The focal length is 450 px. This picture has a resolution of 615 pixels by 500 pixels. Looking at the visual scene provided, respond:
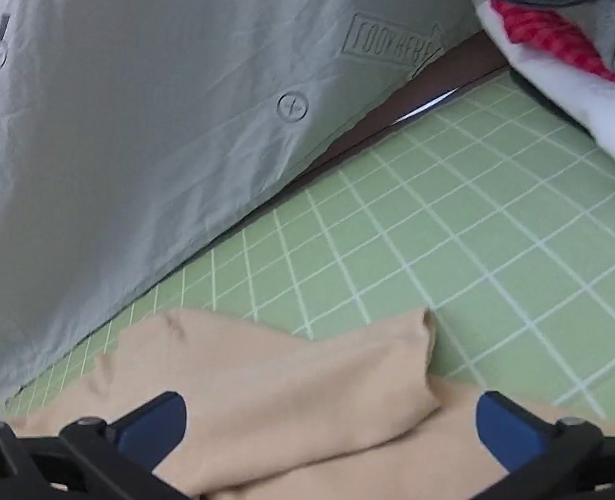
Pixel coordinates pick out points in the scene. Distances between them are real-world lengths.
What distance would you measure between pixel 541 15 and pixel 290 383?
0.324m

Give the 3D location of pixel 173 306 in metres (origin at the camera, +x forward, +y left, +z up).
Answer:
(0.426, 0.131, -0.054)

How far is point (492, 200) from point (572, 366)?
146mm

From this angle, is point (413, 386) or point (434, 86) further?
point (434, 86)

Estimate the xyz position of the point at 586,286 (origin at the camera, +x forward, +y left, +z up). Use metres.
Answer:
(0.206, -0.147, -0.017)

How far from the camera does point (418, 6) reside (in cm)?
37.9

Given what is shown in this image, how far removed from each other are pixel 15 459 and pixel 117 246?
0.434 m

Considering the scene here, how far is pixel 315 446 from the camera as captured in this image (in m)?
0.223

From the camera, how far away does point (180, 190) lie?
1.467ft

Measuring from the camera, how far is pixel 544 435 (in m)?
0.081

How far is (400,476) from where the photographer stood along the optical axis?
18.7cm

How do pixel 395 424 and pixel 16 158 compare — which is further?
pixel 16 158

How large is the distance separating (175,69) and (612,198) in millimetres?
371

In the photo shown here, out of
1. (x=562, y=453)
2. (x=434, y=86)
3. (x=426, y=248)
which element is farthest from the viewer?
(x=434, y=86)

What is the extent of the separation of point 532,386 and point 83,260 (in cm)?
46.1

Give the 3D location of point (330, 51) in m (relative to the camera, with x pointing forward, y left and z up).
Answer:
(0.374, -0.018, 0.177)

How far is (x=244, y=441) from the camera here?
24.9 centimetres

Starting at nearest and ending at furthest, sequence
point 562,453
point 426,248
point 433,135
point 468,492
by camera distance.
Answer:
point 562,453
point 468,492
point 426,248
point 433,135

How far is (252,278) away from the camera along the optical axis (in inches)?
15.09

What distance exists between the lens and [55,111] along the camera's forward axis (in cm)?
36.4

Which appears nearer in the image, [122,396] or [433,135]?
[122,396]

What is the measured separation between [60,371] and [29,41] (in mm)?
368

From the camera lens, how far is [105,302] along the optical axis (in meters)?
0.489
